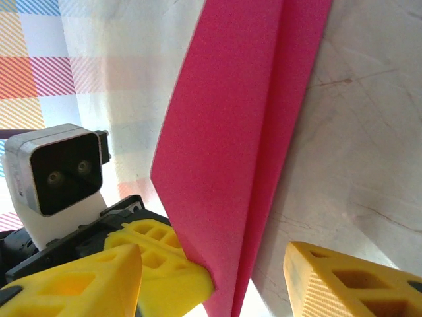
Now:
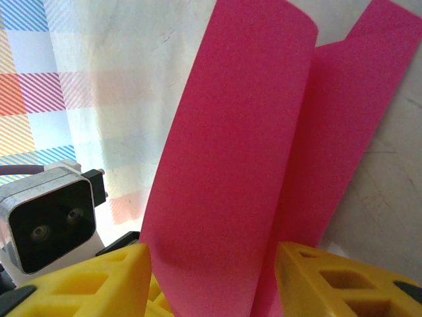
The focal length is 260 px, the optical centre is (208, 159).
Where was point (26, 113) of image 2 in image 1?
[37, 97]
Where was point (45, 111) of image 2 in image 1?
[55, 95]
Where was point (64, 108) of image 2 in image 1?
[74, 93]
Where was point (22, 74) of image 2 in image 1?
[33, 57]
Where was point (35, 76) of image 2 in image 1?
[47, 60]
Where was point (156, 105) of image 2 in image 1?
[165, 69]
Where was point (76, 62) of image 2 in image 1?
[87, 41]
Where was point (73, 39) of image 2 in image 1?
[84, 19]
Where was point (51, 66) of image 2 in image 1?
[62, 50]
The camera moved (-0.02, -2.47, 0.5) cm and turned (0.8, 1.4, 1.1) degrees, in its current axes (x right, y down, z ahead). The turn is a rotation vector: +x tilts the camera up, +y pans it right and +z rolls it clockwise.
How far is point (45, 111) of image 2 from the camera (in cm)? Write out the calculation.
Match in image 1: (55, 95)
Lens distortion: small
Without the rotation = (55, 95) rotated by (-0.8, -1.4, -1.1) degrees = (46, 101)
Shift in y = 101 − 111 = -10 px
Pixels from centre = 101 − 159 = -58 px
Depth = (focal length × move down − pixels from centre × move ahead) / shift = (260 × (-2.47) − (-58) × 0.5) / (-10) = (-642.2 − (-29)) / (-10) = -613.2 / (-10) = 61.3 cm
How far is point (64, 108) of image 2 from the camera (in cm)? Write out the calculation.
Match in image 1: (74, 93)
Lens distortion: small
Without the rotation = (74, 93) rotated by (-0.8, -1.4, -1.1) degrees = (65, 99)
Shift in y = 99 − 108 = -9 px, too small to triangulate
Depth by eye ≈ 62.5 cm
